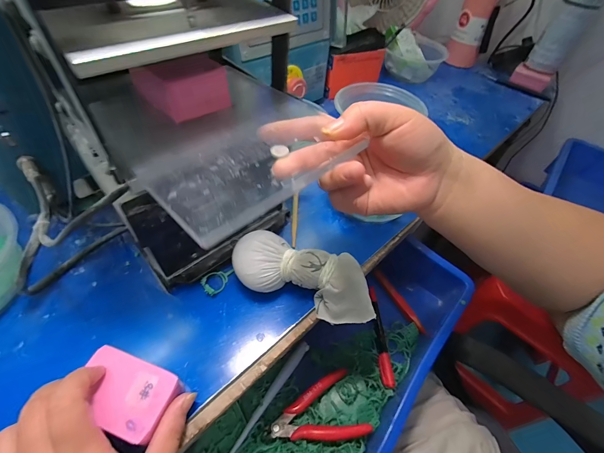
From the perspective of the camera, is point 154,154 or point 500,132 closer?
point 154,154

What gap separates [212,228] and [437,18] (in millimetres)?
997

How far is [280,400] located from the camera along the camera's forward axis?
35.9cm

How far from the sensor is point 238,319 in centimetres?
28.2

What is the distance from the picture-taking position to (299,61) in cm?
44.4

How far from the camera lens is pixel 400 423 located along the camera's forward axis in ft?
1.029

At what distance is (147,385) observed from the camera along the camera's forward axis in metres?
0.217

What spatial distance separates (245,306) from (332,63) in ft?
1.433

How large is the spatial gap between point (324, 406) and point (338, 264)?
8.45 inches

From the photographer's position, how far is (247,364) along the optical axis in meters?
0.259

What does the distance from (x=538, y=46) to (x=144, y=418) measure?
34.30 inches

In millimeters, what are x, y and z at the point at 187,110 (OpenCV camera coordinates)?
(-79, -80, 201)

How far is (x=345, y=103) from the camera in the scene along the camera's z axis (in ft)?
1.448

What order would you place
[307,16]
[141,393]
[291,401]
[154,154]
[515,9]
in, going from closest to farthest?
[154,154] < [141,393] < [291,401] < [307,16] < [515,9]

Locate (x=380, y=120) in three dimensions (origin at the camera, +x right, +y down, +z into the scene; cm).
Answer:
(5.0, -6.8, 18.9)

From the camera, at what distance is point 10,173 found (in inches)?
11.00

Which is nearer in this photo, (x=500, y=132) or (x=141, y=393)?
(x=141, y=393)

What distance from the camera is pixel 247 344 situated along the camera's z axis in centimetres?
26.9

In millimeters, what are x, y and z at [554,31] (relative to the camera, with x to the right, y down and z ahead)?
(493, -382, 571)

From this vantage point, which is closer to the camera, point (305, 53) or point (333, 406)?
point (333, 406)

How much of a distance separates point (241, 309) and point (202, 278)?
0.051 meters

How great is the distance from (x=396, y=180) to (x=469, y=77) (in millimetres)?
604

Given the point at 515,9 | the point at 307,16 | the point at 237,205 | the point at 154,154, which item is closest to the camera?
the point at 237,205
